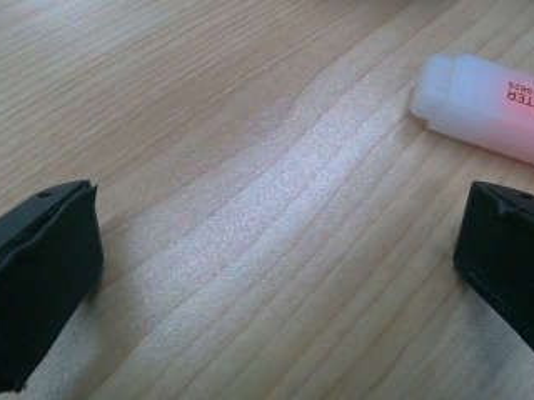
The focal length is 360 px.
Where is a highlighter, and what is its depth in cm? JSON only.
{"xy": [501, 109], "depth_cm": 9.9}
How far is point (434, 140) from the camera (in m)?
0.111
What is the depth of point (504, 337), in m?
0.089
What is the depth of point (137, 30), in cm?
12.7
